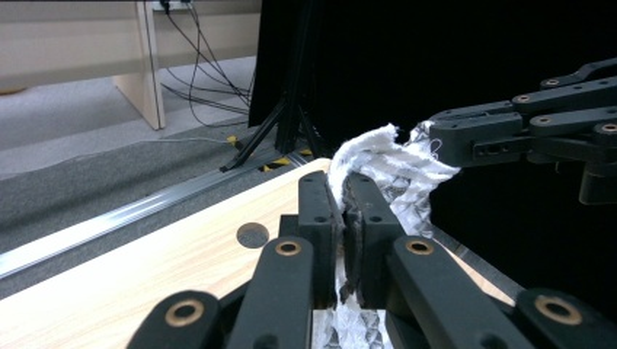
I need to know which of the spot at pixel (303,135) and the spot at pixel (230,93) is farther from the camera.
1: the spot at pixel (303,135)
2: the spot at pixel (230,93)

2: the spot at pixel (230,93)

From this vantage point, how far off is the spot at pixel (28,21)?
1: 104.3 centimetres
2: 71.1 centimetres
3: 33.1 centimetres
4: 48.5 centimetres

1: 104.3 centimetres

How far into the scene is the spot at pixel (361,224), counting from the camera?
1: 2.0 centimetres
2: 4.0 centimetres
3: 16.2 centimetres
4: 8.1 centimetres

4: 8.1 centimetres

i need the depth for the spot at pixel (227,195)
1: 137.4 centimetres
2: 245.8 centimetres

1: 137.4 centimetres

